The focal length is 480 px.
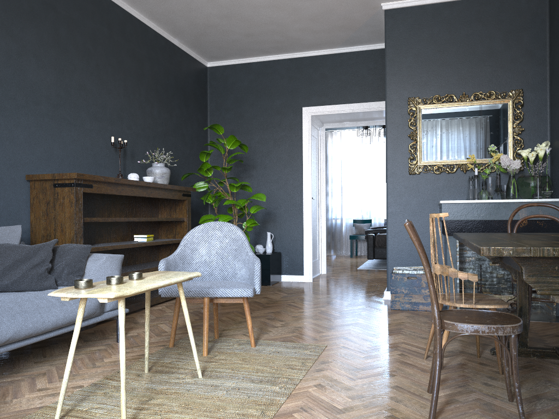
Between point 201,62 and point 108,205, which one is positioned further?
point 201,62

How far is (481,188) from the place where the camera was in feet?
15.3

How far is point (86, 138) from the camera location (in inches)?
169

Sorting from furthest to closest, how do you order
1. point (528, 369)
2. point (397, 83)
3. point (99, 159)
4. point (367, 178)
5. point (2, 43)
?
point (367, 178), point (397, 83), point (99, 159), point (2, 43), point (528, 369)

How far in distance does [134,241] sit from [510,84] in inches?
155

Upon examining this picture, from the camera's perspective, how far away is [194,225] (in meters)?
6.32

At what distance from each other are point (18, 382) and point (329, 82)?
16.4 ft

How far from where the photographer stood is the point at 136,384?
242cm

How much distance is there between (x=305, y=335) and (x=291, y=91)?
3.88 m

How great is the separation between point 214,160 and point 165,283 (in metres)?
4.66

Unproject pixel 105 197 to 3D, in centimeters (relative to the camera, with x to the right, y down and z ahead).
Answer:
(-161, -19, 448)

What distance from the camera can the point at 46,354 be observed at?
297 centimetres

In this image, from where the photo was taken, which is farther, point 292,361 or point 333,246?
point 333,246

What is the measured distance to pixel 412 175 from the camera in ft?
15.9

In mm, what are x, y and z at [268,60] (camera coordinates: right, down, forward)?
(-142, -2101, 6475)

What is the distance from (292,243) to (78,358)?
378 centimetres

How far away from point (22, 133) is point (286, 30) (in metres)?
3.19

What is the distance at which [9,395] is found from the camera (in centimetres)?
229

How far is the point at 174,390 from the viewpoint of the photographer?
2.32 m

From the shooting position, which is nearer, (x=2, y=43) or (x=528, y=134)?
(x=2, y=43)

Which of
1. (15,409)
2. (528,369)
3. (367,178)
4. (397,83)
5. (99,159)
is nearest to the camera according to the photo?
(15,409)

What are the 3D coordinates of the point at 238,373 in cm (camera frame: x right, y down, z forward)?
(-22, 83, 257)

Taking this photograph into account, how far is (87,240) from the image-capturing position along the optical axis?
4.23 metres
